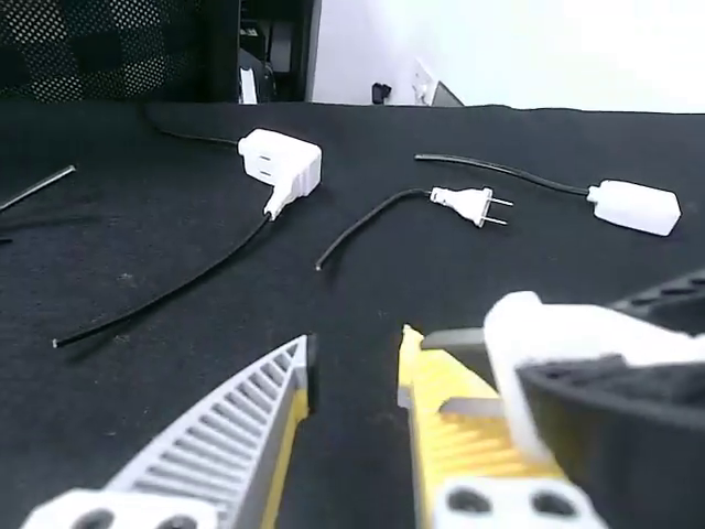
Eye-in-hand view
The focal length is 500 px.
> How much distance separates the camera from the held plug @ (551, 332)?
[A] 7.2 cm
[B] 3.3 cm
[A] 7.2 cm
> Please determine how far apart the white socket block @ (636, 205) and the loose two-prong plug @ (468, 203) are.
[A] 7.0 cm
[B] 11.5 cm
[B] 11.5 cm
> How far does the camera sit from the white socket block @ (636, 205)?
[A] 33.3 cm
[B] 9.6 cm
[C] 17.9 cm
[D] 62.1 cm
[A] 33.3 cm
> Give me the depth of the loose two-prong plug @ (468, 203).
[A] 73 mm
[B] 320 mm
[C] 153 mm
[B] 320 mm
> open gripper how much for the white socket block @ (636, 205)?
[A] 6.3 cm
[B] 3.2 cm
[B] 3.2 cm
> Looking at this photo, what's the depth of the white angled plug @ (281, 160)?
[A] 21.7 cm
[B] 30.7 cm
[B] 30.7 cm
